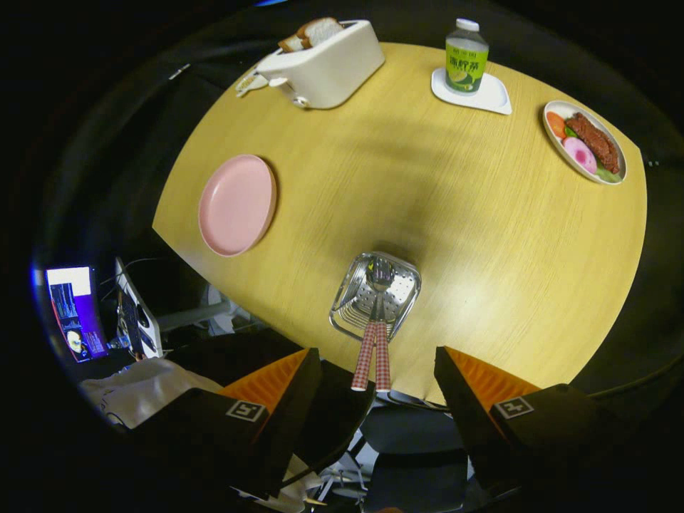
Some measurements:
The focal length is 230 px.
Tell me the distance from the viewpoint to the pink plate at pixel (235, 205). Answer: 419mm
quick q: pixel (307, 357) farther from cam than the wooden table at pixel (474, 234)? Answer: No
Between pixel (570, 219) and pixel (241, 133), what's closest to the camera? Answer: Pixel (570, 219)
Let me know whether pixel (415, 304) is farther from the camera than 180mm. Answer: Yes
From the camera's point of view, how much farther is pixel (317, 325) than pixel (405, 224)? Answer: 62mm
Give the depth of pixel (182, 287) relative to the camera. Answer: 1483mm
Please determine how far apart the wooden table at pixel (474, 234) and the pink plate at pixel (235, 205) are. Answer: 422mm
